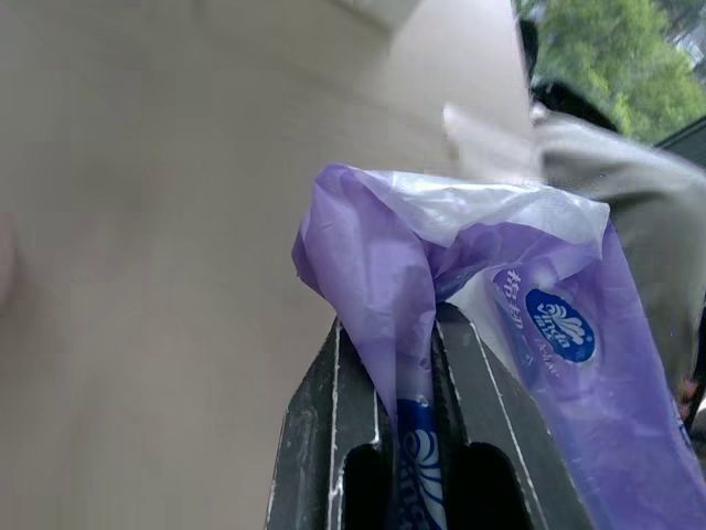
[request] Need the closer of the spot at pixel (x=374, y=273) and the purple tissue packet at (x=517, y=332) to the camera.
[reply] the spot at pixel (x=374, y=273)
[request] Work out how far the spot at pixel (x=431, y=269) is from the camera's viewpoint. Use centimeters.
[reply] 8.4 cm
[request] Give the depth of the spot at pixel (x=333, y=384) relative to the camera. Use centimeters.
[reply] 6.6 cm
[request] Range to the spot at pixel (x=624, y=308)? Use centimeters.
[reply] 12.3 cm
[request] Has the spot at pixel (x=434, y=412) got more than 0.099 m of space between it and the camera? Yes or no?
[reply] no
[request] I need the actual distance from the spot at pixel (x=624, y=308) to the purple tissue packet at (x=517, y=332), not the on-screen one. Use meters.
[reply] 0.034 m
